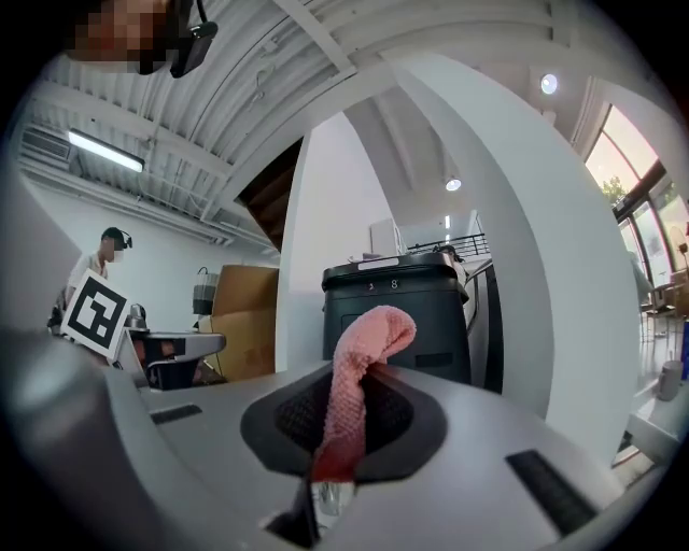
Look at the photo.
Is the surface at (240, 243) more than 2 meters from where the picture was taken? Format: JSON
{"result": true}
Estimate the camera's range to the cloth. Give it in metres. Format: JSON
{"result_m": 0.09}
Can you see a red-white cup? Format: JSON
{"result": false}
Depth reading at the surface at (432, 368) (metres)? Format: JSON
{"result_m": 0.42}
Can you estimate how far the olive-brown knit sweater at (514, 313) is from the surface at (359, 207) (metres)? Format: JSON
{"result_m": null}
